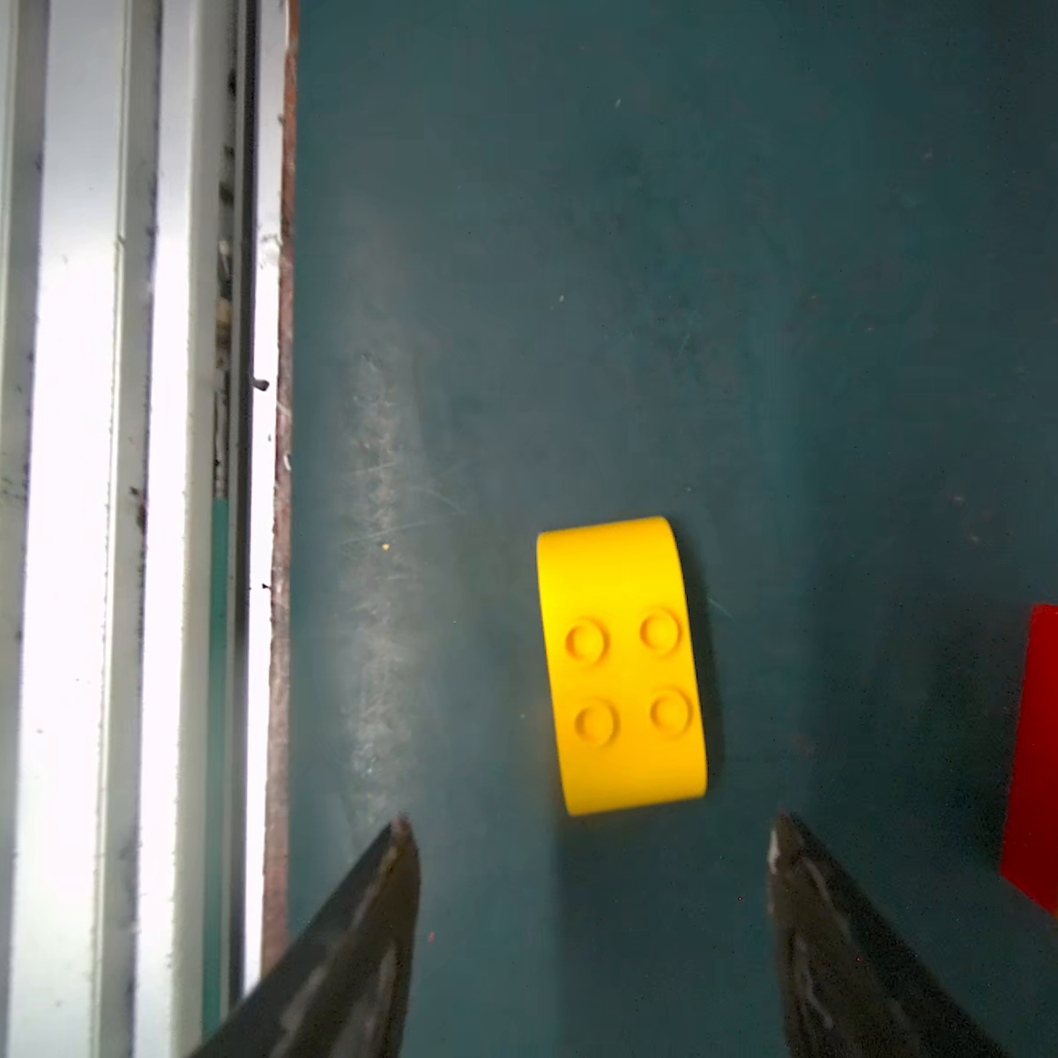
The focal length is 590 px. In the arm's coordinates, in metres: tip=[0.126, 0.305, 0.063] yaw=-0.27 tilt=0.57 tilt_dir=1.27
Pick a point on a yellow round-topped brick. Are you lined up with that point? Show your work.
Yellow round-topped brick: pixel (622, 665)
Where the gripper would land: (573, 784)
Offset right in the picture ≈ 0.011 m
Offset up in the picture ≈ 0.025 m
Picture right, in the arm's axes = (cos(yaw), sin(yaw)) = (cos(-0.27), sin(-0.27)) = (0.964, -0.267)
Picture up, in the arm's axes = (-sin(yaw), cos(yaw)) = (0.267, 0.964)
Move = offset right · picture right + offset up · picture up = 0.011 · (0.964, -0.267) + 0.025 · (0.267, 0.964) = (0.017, 0.021) m
Goal = tip + move = (0.126, 0.305) + (0.017, 0.021) = (0.143, 0.326) m
Distance to move = √(0.017² + 0.021²) = 0.027 m
Lined up (within 0.02 m)? 0.027 ≥ 0.02, so no
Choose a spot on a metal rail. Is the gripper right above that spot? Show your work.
Metal rail: pixel (84, 549)
Where the gripper would land: (573, 784)
Offset right in the picture ≈ -0.127 m
Offset up in the picture ≈ 0.049 m
Picture right, in the arm's axes = (cos(yaw), sin(yaw)) = (cos(-0.27), sin(-0.27)) = (0.964, -0.267)
Picture up, in the arm's axes = (-sin(yaw), cos(yaw)) = (0.267, 0.964)
Move = offset right · picture right + offset up · picture up = -0.127 · (0.964, -0.267) + 0.049 · (0.267, 0.964) = (-0.109, 0.081) m
Goal = tip + move = (0.126, 0.305) + (-0.109, 0.081) = (0.017, 0.386) m
Distance to move = √((-0.109)² + 0.081²) = 0.136 m
Lined up (within 0.02 m)? 0.136 ≥ 0.02, so no
